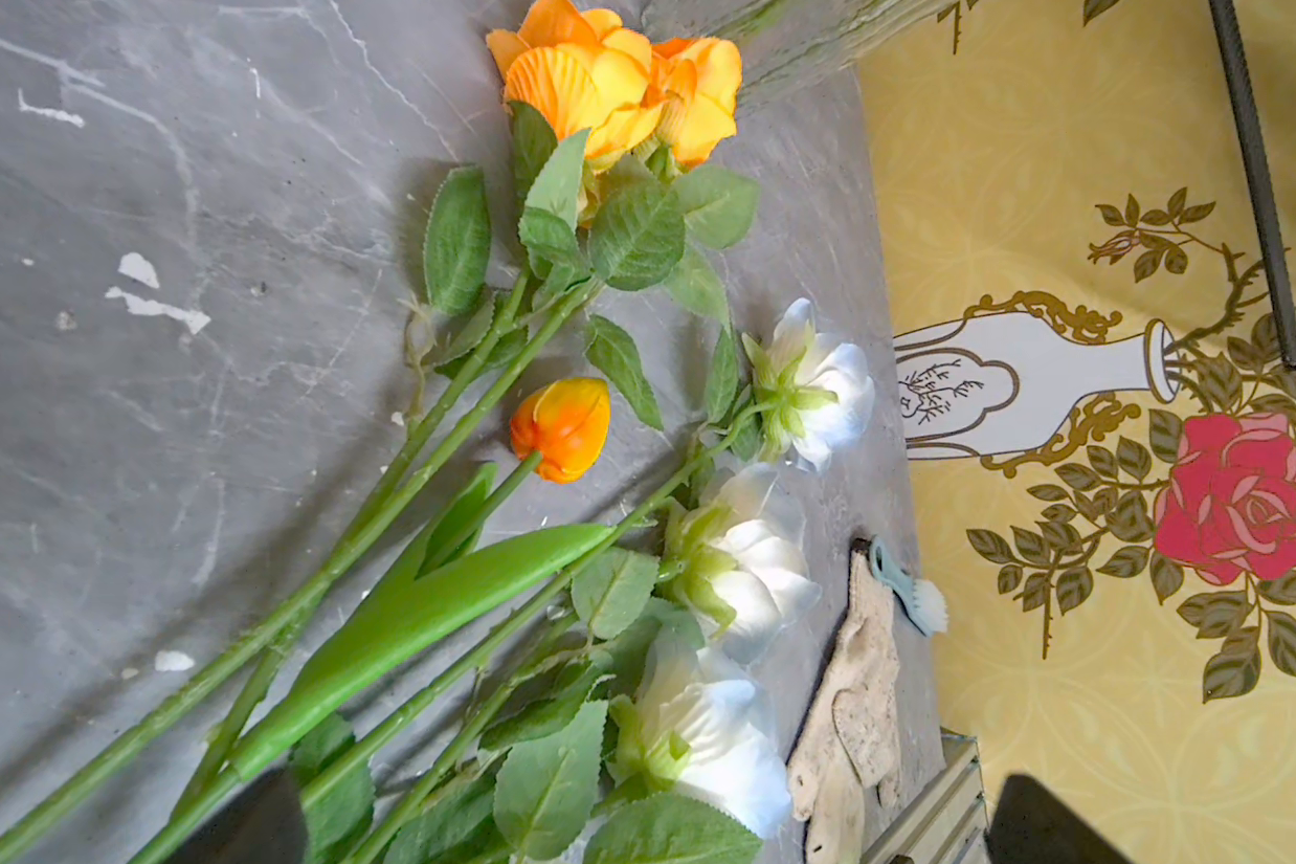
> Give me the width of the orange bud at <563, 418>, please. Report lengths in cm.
3.3 centimeters
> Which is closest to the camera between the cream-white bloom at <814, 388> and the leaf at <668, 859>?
the leaf
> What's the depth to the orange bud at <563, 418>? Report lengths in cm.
26.2 centimeters
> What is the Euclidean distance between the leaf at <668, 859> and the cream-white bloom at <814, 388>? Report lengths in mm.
249 millimeters
